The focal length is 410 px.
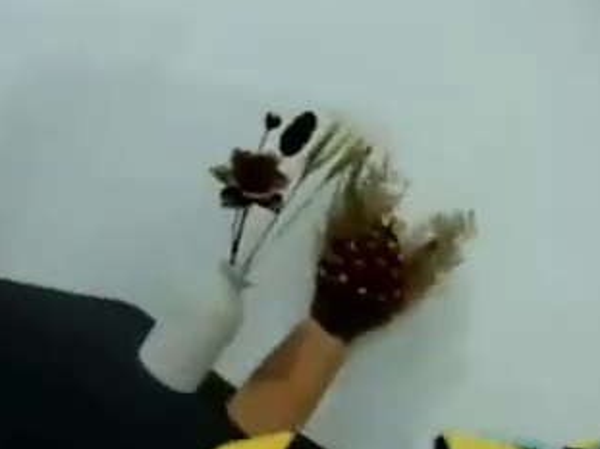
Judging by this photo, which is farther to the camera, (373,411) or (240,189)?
(373,411)

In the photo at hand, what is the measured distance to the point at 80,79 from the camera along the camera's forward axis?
661 mm

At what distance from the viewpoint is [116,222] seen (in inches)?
23.34

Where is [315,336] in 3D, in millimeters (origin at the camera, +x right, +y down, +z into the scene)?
(14, 113, 403)

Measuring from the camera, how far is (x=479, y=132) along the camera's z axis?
23.60 inches

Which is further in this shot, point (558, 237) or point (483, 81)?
point (483, 81)

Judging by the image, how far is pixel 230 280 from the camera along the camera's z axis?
1.328ft

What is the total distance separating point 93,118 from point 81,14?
0.299 metres

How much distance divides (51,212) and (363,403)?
23.09 inches

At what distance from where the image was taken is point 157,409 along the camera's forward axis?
30.0cm

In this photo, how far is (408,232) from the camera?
51.7cm

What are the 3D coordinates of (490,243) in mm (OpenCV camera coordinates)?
(283, 27, 557)

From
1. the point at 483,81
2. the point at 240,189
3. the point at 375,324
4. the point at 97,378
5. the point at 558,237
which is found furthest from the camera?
the point at 483,81

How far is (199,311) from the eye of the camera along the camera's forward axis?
1.253 feet

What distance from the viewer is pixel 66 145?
2.066 ft

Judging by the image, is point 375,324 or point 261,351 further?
point 261,351

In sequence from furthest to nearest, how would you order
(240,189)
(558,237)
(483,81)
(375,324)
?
1. (483,81)
2. (558,237)
3. (375,324)
4. (240,189)

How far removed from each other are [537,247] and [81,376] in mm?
613

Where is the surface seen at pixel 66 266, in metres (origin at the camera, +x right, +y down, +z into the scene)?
(-0.384, 0.062, 0.579)

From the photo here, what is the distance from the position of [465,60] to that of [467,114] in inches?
4.53

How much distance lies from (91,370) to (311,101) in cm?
49.7

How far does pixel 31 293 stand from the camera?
0.306 m

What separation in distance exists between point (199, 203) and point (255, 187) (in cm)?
26.3
